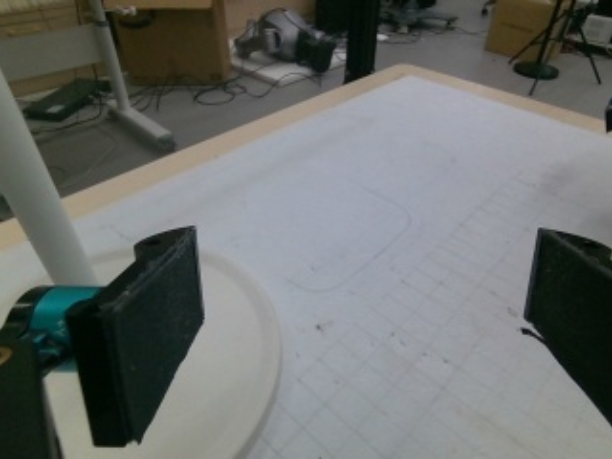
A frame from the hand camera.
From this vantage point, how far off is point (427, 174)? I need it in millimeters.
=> Point (427, 174) is at a depth of 452 mm.
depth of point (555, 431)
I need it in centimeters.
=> Point (555, 431) has a depth from the camera of 23.6 cm.
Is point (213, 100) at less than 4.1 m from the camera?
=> yes
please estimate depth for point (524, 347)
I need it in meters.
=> The camera is separated from point (524, 347) by 0.281 m.
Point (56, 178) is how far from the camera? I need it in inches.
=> The distance between the lens and point (56, 178) is 63.2 in.
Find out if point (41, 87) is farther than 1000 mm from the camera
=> yes
